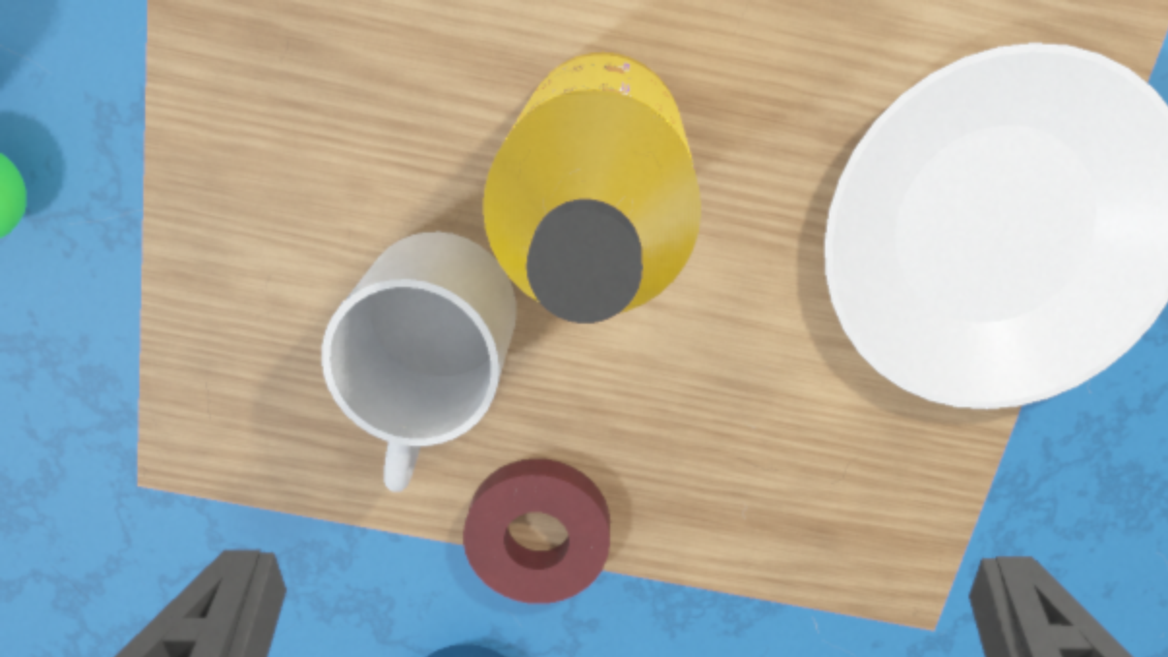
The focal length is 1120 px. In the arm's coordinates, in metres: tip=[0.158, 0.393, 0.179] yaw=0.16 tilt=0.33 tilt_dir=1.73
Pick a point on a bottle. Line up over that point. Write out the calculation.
Bottle: at (591, 169)
Where the gripper would land: (629, 148)
Error right in the picture ≈ -0.011 m
Error up in the picture ≈ -0.003 m
Picture right, in the arm's axes = (cos(yaw), sin(yaw)) = (cos(0.16), sin(0.16)) = (0.987, 0.159)
Picture up, in the arm's axes = (-sin(yaw), cos(yaw)) = (-0.159, 0.987)
Move = error right × picture right + error up × picture up = -0.011 × (0.987, 0.159) + (-0.003) × (-0.159, 0.987) = (-0.010, -0.005) m
Target = tip + move = (0.158, 0.393) + (-0.010, -0.005) = (0.148, 0.388) m
Distance to move = √((-0.010)² + (-0.005)²) = 0.011 m
Lined up already (within 0.02 m)? 0.011 < 0.02, so yes
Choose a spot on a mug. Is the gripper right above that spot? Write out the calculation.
Mug: at (421, 345)
Where the gripper would land: (629, 148)
Error right in the picture ≈ -0.095 m
Error up in the picture ≈ -0.117 m
Picture right, in the arm's axes = (cos(yaw), sin(yaw)) = (cos(0.16), sin(0.16)) = (0.987, 0.159)
Picture up, in the arm's axes = (-sin(yaw), cos(yaw)) = (-0.159, 0.987)
Move = error right × picture right + error up × picture up = -0.095 × (0.987, 0.159) + (-0.117) × (-0.159, 0.987) = (-0.075, -0.131) m
Target = tip + move = (0.158, 0.393) + (-0.075, -0.131) = (0.083, 0.262) m
Distance to move = √((-0.075)² + (-0.131)²) = 0.151 m
Lined up (within 0.02 m)? 0.151 ≥ 0.02, so no
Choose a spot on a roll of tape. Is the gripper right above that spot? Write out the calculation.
Roll of tape: at (553, 499)
Where the gripper would land: (629, 148)
Error right in the picture ≈ -0.034 m
Error up in the picture ≈ -0.188 m
Picture right, in the arm's axes = (cos(yaw), sin(yaw)) = (cos(0.16), sin(0.16)) = (0.987, 0.159)
Picture up, in the arm's axes = (-sin(yaw), cos(yaw)) = (-0.159, 0.987)
Move = error right × picture right + error up × picture up = -0.034 × (0.987, 0.159) + (-0.188) × (-0.159, 0.987) = (-0.004, -0.191) m
Target = tip + move = (0.158, 0.393) + (-0.004, -0.191) = (0.154, 0.202) m
Distance to move = √((-0.004)² + (-0.191)²) = 0.191 m
Lined up (within 0.02 m)? 0.191 ≥ 0.02, so no
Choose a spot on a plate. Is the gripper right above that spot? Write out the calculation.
Plate: at (1010, 225)
Where the gripper would land: (629, 148)
Error right in the picture ≈ 0.168 m
Error up in the picture ≈ -0.059 m
Picture right, in the arm's axes = (cos(yaw), sin(yaw)) = (cos(0.16), sin(0.16)) = (0.987, 0.159)
Picture up, in the arm's axes = (-sin(yaw), cos(yaw)) = (-0.159, 0.987)
Move = error right × picture right + error up × picture up = 0.168 × (0.987, 0.159) + (-0.059) × (-0.159, 0.987) = (0.175, -0.032) m
Target = tip + move = (0.158, 0.393) + (0.175, -0.032) = (0.333, 0.361) m
Distance to move = √(0.175² + (-0.032)²) = 0.178 m
Lined up (within 0.02 m)? 0.178 ≥ 0.02, so no
